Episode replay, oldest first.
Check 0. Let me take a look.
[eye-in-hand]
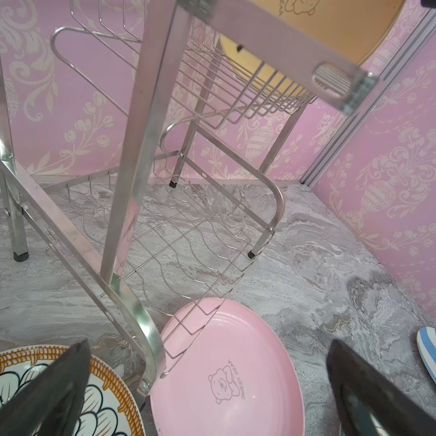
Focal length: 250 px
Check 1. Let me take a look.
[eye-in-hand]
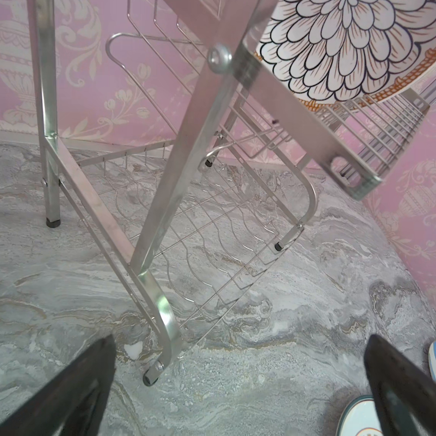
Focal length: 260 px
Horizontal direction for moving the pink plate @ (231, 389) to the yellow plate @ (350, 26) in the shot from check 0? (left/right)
right
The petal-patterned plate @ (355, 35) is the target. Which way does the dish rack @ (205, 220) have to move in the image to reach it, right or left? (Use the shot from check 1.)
right
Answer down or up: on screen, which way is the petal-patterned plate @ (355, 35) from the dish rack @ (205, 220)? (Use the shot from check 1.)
up
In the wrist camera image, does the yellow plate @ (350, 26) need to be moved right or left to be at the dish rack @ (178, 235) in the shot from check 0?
left
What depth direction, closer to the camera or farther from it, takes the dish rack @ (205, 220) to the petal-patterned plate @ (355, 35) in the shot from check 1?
closer
